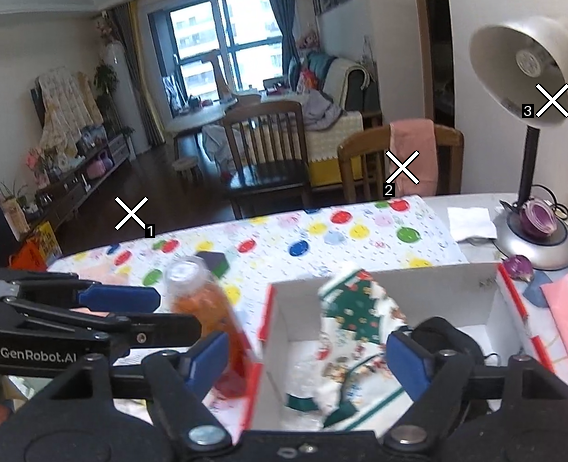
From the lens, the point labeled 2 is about 109.8 cm away.
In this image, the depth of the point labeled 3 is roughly 27.8 cm.
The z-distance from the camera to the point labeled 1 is 292.9 cm.
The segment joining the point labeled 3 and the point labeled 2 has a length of 82.8 cm.
